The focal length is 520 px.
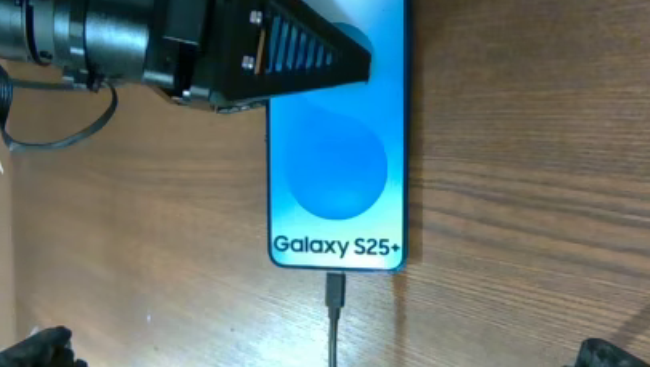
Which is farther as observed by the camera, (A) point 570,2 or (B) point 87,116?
(B) point 87,116

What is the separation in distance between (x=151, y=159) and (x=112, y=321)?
0.659 feet

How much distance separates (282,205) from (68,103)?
0.462 meters

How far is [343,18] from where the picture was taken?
0.267 metres

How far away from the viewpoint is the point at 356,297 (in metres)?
0.308

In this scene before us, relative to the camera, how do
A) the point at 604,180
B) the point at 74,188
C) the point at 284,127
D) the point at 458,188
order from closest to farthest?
the point at 604,180, the point at 458,188, the point at 284,127, the point at 74,188

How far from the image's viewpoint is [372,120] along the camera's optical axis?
10.59 inches

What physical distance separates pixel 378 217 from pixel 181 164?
0.229 m

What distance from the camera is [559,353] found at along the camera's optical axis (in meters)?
0.225

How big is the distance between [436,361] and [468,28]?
168 mm

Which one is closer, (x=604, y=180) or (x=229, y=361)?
(x=604, y=180)

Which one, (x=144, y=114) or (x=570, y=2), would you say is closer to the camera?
(x=570, y=2)

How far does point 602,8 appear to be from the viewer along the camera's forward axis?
8.02 inches

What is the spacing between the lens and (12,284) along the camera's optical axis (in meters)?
0.840

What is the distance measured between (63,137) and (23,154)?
178 millimetres

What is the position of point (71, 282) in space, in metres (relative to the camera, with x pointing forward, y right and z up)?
(0.653, -0.318, -0.124)

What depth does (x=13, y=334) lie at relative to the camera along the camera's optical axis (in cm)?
85.0

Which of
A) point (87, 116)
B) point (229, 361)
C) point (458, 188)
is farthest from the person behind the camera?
point (87, 116)

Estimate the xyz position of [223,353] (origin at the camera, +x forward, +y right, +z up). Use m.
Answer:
(0.412, -0.080, -0.133)

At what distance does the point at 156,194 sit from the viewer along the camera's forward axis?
478 mm

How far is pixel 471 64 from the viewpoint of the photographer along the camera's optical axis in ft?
0.809

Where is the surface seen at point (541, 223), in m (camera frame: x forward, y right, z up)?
(0.226, 0.095, -0.017)

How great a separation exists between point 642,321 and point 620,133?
0.073m
